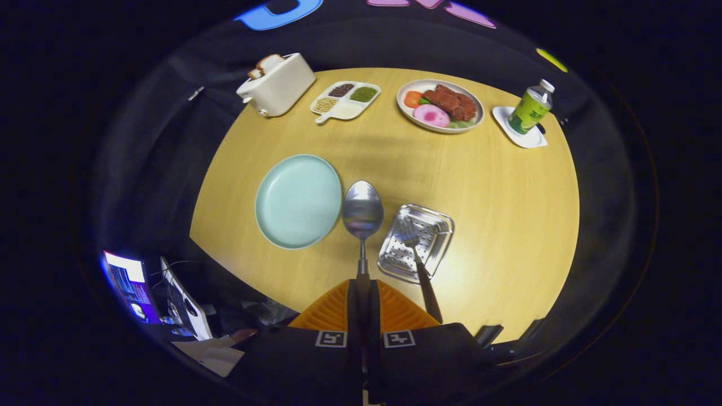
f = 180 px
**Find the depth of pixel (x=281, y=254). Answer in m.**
0.352

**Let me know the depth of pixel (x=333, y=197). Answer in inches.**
13.5

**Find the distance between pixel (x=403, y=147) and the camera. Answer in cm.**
34.4

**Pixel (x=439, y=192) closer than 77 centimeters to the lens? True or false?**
True.

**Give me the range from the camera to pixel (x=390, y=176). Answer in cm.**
33.7

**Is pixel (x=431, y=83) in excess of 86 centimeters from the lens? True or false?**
False.

